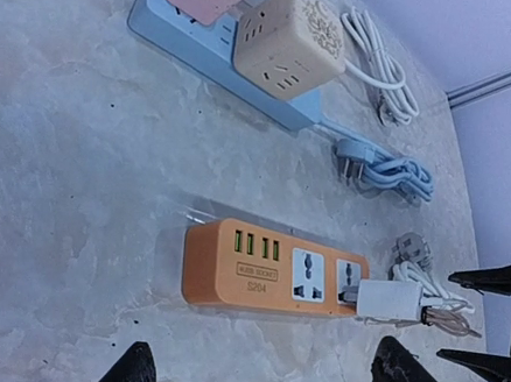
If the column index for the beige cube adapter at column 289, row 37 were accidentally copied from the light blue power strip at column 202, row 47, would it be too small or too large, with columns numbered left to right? Too small.
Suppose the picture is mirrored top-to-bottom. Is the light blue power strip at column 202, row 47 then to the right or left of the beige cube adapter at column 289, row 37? Left.
